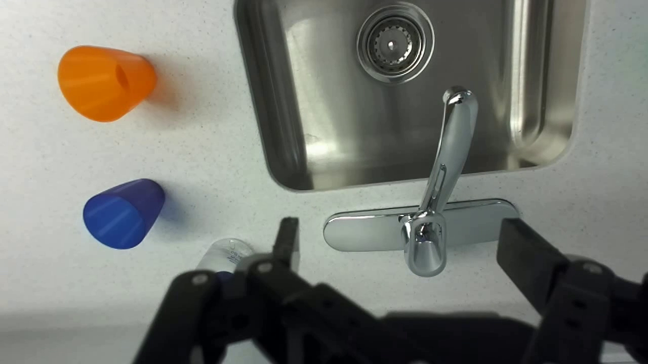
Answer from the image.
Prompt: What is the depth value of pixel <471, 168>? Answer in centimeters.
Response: around 51.4 cm

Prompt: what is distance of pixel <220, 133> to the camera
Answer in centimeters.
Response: around 48.3 cm

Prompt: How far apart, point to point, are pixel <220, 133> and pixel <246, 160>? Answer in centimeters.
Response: around 4.8 cm

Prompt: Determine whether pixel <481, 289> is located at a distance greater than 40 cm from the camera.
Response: yep

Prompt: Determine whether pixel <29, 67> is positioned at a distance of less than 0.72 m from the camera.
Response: yep

